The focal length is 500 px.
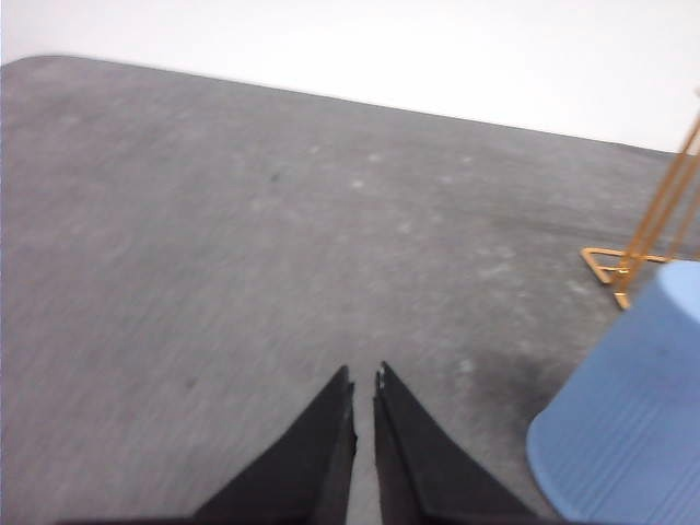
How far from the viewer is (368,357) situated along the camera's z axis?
28.6 cm

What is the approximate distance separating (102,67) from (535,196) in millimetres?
559

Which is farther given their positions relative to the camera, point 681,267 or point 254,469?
point 681,267

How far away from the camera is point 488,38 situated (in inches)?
25.68

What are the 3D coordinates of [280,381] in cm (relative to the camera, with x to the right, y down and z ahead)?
(-4.4, 6.2, 26.0)

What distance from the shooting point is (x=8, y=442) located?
0.681ft

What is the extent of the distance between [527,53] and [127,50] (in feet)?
1.743

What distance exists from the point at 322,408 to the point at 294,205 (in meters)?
0.331

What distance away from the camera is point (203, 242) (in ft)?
1.159

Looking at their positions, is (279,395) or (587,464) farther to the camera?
(279,395)

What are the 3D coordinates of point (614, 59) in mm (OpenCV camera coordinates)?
(332, -269, 663)

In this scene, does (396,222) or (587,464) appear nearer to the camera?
(587,464)

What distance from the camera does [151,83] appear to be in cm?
61.7

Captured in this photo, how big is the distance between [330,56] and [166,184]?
0.351m

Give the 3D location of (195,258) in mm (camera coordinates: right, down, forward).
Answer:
(-114, -2, 335)

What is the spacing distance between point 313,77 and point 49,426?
571 mm

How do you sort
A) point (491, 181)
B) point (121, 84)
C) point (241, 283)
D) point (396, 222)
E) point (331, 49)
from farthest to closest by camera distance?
1. point (331, 49)
2. point (121, 84)
3. point (491, 181)
4. point (396, 222)
5. point (241, 283)

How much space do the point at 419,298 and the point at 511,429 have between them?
0.357 feet

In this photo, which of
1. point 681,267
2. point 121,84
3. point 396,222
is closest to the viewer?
point 681,267

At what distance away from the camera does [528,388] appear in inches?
11.33

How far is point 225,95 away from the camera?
627mm

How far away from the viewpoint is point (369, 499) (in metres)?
0.214

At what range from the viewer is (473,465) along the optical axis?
0.082 meters
